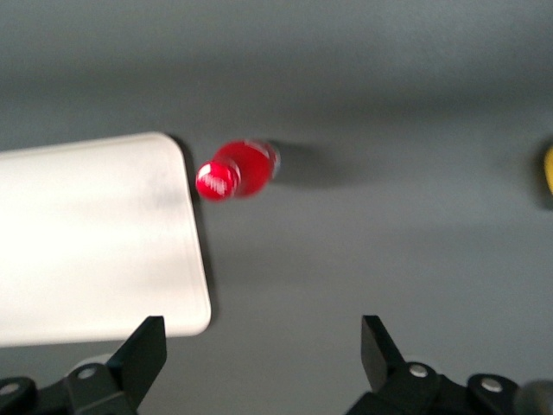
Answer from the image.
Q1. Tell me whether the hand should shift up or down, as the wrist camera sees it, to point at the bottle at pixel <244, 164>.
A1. up

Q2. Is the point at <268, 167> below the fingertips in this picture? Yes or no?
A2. no

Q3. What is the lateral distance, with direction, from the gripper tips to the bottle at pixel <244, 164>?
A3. 1.8 cm left

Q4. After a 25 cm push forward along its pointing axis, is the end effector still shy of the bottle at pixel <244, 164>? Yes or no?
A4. no

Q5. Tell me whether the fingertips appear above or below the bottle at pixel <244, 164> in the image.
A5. below

